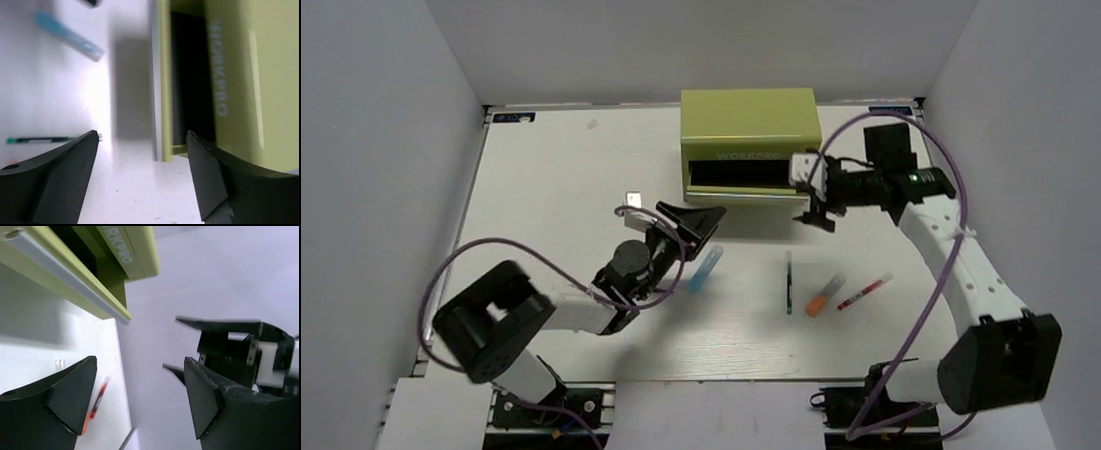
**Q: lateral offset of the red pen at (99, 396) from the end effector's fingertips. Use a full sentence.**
The lateral shift required before the jaws line up with the red pen at (99, 396) is 11.2 cm to the left.

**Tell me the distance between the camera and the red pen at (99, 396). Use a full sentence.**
The range from the camera to the red pen at (99, 396) is 45.6 cm.

